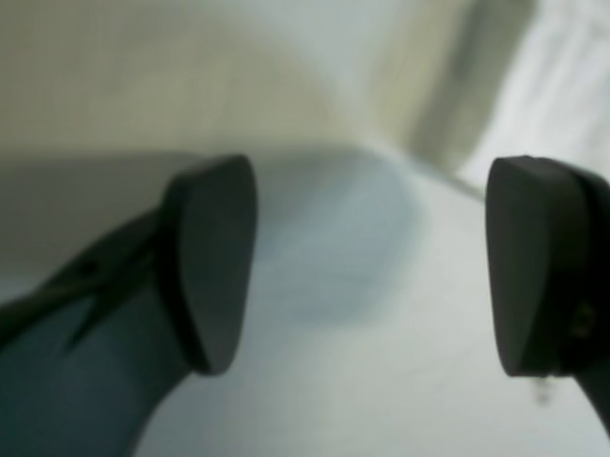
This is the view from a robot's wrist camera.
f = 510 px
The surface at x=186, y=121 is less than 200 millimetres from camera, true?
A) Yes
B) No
A) Yes
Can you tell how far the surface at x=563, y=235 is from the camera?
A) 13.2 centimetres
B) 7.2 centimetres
B) 7.2 centimetres
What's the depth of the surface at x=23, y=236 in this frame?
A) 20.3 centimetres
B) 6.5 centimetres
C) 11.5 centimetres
C) 11.5 centimetres
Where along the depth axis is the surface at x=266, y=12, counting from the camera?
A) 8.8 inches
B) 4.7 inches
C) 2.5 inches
B) 4.7 inches
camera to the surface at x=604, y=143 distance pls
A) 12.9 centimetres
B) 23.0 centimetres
A) 12.9 centimetres
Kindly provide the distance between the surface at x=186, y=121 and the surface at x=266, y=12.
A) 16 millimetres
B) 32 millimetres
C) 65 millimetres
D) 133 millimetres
B) 32 millimetres
